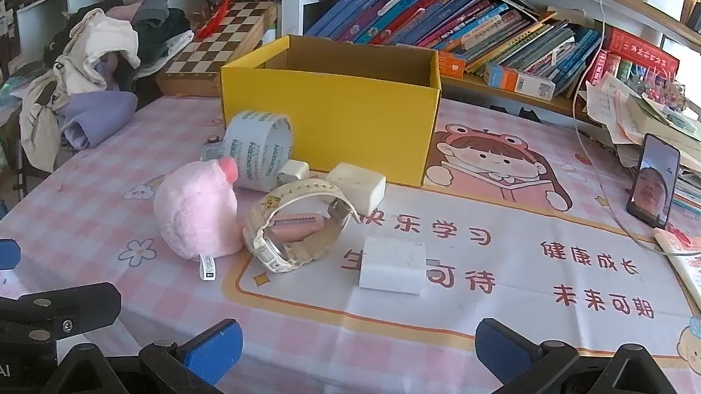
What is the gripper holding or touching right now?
Nothing

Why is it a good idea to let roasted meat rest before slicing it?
Resting helps the meat keep more of its juices when it is cut.

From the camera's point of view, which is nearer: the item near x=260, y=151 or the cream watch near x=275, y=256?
cream watch

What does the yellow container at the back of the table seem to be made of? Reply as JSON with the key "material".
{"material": "cardboard"}

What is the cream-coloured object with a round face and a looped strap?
A wristwatch

